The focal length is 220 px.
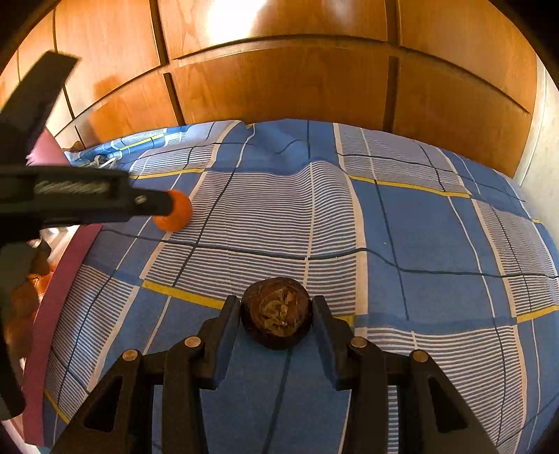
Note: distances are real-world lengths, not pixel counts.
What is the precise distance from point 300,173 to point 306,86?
0.19 metres

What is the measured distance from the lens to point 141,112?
332mm

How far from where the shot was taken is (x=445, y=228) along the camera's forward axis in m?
0.16

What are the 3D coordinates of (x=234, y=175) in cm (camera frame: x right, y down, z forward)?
(-4.6, -7.8, 23.4)

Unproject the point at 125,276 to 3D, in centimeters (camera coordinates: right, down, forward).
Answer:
(-13.5, 3.0, 15.9)

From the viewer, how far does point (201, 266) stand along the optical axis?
161 millimetres

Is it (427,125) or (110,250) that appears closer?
(110,250)

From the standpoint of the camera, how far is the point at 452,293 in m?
0.12

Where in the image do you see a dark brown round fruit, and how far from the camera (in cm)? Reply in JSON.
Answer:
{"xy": [275, 312], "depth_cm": 11.1}

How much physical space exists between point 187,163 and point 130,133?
287 mm

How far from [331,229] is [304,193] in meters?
0.06

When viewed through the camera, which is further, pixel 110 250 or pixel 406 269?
pixel 110 250

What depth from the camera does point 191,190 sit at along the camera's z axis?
8.97 inches

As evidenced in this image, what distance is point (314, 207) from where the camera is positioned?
0.18 meters

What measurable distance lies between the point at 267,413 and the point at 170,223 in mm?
166

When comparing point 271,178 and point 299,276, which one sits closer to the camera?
point 299,276

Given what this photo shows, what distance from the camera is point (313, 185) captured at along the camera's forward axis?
194mm

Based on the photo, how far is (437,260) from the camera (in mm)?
140
